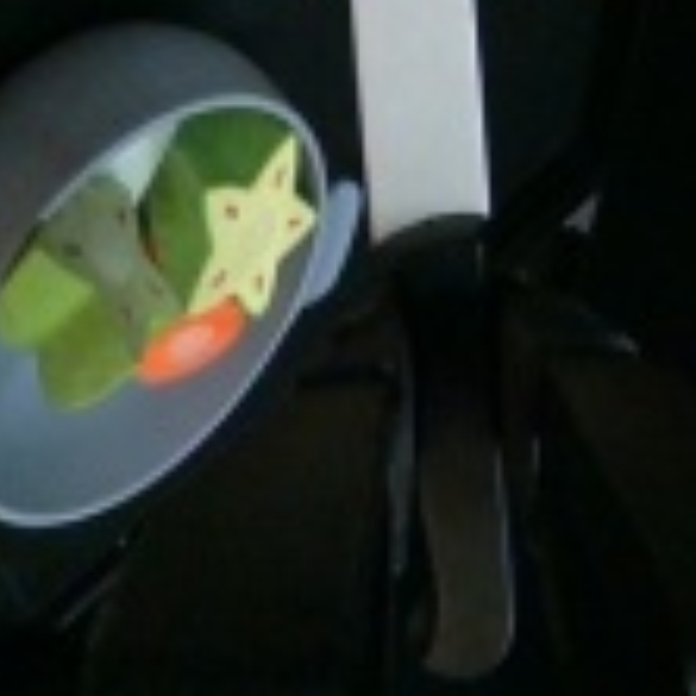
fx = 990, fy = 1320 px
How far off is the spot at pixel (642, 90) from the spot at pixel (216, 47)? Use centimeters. It's about 32.4 cm.
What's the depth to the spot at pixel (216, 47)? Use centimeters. 26.9 cm from the camera.
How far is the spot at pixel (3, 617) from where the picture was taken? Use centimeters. Estimated at 41.4 cm.
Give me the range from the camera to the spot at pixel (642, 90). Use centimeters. It's roughly 52.2 cm from the lens.
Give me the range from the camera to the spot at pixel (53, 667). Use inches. It's 17.4 in away.
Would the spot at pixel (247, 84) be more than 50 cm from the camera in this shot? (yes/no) no
